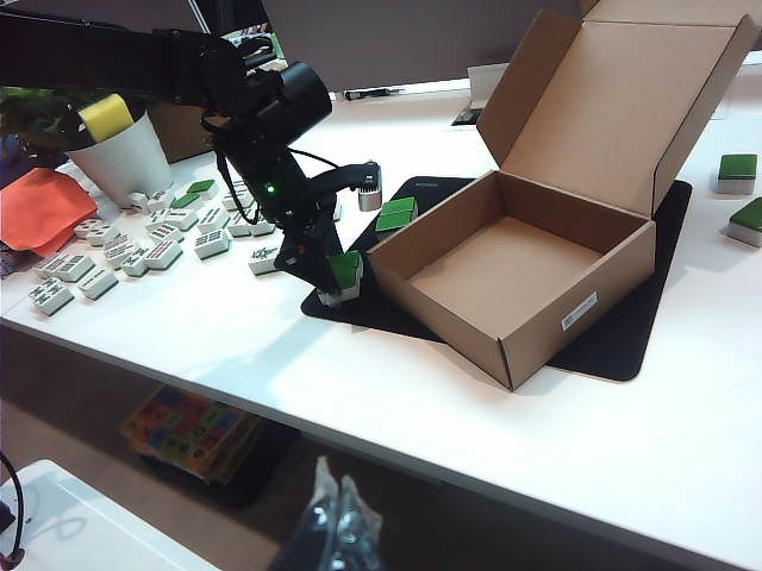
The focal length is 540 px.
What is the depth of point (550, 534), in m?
1.06
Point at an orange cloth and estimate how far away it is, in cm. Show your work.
Pixel: (43, 205)
Endpoints: (11, 183), (67, 238)
Size in the image = √((67 - 11)² + (238 - 183)²) = 78 px
Actual size ≈ 13.4 cm
Distance from the camera = focal length × actual size / size in the image = 540 × 13.4 / 78 = 92.8 cm
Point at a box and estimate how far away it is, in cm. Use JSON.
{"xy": [597, 113], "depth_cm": 54.5}
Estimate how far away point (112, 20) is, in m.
1.14
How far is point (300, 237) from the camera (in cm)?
53.1
